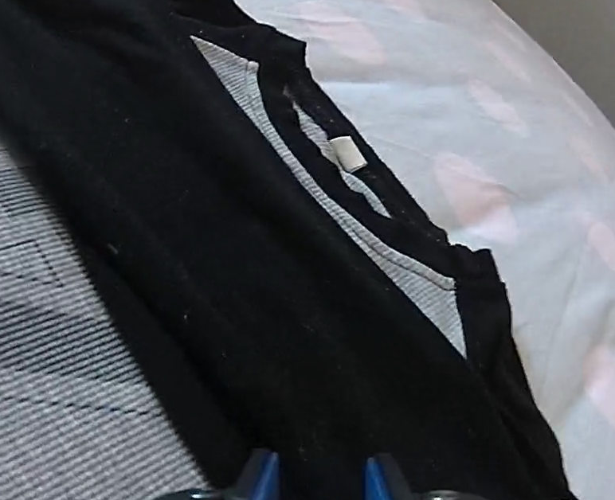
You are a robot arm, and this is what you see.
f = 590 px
How much farther from the camera is the surface at (x=358, y=74) than the surface at (x=263, y=294)? Answer in centimeters. No need to be exact.
Answer: approximately 18cm
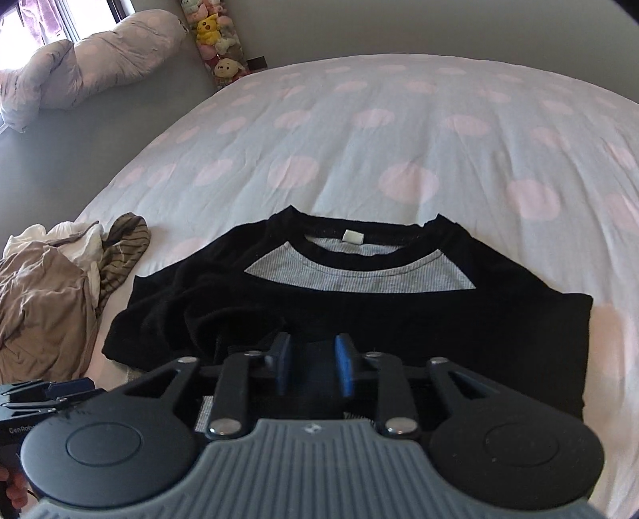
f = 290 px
How much farther from the camera is the surface at (x=153, y=55) than the surface at (x=390, y=274)? Answer in centimeters. No need to be exact.
Answer: approximately 85cm
